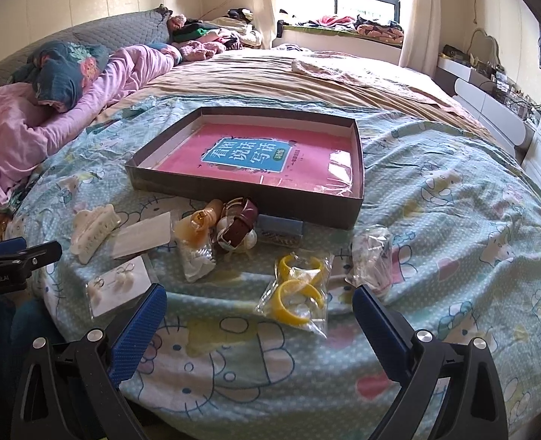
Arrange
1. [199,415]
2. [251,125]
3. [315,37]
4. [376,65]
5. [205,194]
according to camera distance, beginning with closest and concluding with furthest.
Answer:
[199,415] < [205,194] < [251,125] < [376,65] < [315,37]

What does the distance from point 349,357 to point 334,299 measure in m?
0.054

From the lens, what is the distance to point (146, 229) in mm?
207

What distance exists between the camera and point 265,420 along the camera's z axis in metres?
0.113

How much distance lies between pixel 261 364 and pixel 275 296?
2.03 inches

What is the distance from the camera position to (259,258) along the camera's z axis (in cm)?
20.6

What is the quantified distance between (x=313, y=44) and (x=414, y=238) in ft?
9.411

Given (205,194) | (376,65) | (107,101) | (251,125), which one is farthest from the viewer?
(376,65)

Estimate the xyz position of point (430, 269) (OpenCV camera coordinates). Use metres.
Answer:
(0.155, 0.047, 0.178)

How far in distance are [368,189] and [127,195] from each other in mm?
333

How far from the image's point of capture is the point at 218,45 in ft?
4.440

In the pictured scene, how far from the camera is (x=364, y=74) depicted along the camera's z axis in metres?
0.824

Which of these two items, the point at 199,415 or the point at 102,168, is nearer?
the point at 199,415

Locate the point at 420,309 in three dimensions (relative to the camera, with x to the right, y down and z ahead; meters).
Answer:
(0.135, 0.078, 0.163)

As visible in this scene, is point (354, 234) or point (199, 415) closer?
point (199, 415)

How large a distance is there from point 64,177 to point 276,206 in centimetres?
45.6

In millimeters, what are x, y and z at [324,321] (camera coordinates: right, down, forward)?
(38, 70, 146)

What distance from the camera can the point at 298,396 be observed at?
121 millimetres

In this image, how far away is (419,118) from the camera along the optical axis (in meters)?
0.471

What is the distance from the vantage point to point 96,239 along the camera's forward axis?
20.8 centimetres

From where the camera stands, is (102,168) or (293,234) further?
(102,168)

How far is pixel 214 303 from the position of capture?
16.5 centimetres

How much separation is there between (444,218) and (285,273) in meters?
0.226
